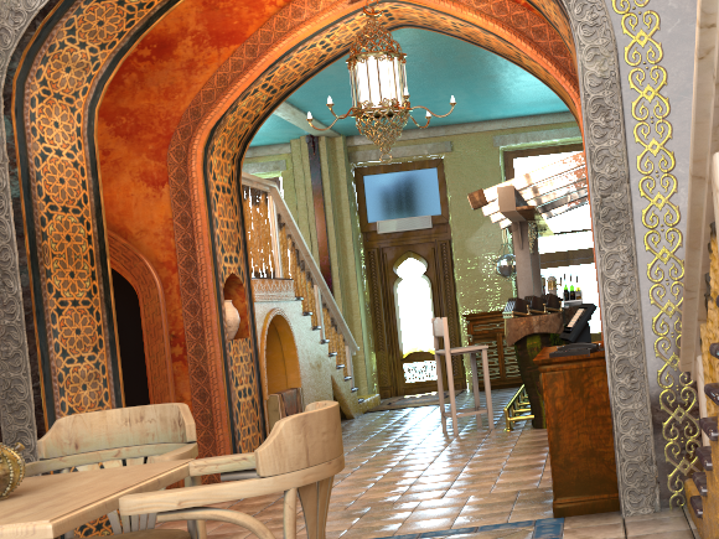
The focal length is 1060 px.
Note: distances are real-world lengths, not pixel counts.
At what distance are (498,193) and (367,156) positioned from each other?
7535 millimetres

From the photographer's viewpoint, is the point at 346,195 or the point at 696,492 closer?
the point at 696,492

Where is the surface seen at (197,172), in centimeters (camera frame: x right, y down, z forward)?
(-145, -89, 1045)

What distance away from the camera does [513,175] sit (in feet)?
58.1

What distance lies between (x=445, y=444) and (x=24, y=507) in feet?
26.5

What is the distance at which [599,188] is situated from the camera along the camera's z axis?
649 cm

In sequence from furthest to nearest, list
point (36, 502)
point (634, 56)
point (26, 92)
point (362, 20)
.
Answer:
1. point (362, 20)
2. point (26, 92)
3. point (634, 56)
4. point (36, 502)

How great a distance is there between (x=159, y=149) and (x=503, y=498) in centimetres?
499

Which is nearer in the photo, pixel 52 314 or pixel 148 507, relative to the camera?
pixel 148 507

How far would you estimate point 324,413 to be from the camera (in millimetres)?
3385

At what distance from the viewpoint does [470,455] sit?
1003 cm

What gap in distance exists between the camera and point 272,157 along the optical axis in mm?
18480

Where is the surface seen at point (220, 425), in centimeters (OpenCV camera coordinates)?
(-122, 146, 1032)

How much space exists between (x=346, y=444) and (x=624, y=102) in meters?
6.81

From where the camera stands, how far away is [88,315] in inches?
316

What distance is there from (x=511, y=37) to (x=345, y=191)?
8236 millimetres

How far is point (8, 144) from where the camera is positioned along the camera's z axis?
7.38 metres

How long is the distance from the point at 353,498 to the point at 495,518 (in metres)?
1.87

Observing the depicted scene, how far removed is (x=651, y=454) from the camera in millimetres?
6356

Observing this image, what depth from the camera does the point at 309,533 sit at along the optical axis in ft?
11.1

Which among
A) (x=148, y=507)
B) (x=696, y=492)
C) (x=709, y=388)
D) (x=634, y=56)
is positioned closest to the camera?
(x=148, y=507)

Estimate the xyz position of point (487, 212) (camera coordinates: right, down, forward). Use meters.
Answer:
(1.49, -0.67, 12.44)
